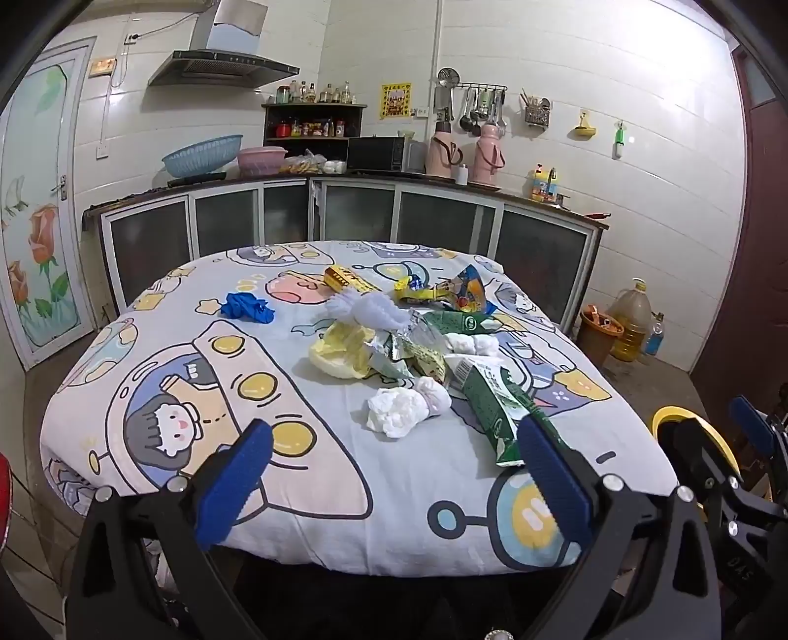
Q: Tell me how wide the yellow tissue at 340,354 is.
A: 6.7cm.
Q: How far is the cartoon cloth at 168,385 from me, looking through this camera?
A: 27.8cm.
